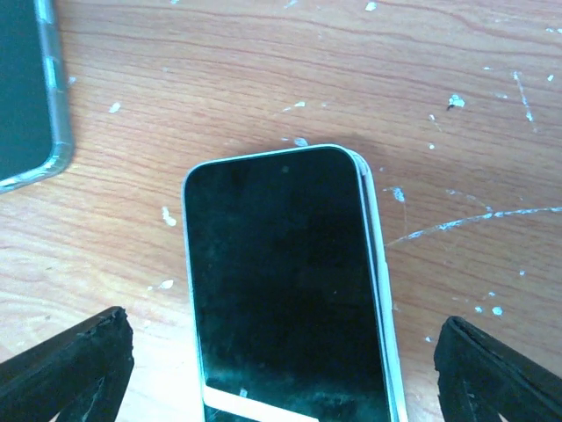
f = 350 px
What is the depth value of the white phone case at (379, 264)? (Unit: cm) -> 13.2
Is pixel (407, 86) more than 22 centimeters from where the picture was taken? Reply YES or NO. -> NO
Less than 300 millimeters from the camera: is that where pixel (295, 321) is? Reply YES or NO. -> YES
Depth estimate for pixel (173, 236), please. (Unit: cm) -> 16.5
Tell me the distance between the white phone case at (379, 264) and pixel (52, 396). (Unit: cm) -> 10.7
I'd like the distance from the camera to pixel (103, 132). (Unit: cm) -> 18.2
